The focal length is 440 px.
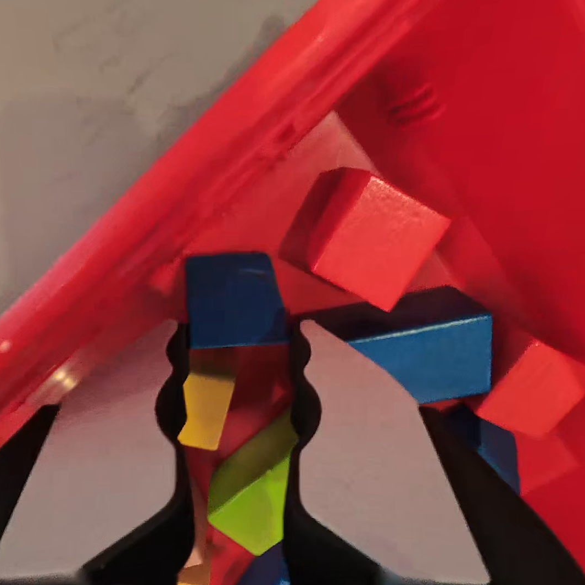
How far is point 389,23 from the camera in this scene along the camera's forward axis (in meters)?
0.08

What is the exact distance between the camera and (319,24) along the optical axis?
5.5cm

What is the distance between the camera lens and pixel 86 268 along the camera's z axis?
5.8 cm

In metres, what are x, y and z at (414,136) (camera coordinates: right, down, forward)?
(0.036, -0.046, 0.153)

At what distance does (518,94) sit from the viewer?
4.15 inches

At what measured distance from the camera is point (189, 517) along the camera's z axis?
7.0 cm

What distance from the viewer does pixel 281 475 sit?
6.05 inches

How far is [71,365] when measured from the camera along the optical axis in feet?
0.53

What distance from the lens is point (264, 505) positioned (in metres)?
0.16

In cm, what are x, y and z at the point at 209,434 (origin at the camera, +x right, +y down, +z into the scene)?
(-3.0, 5.1, 14.7)

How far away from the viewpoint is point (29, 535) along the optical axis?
57 millimetres
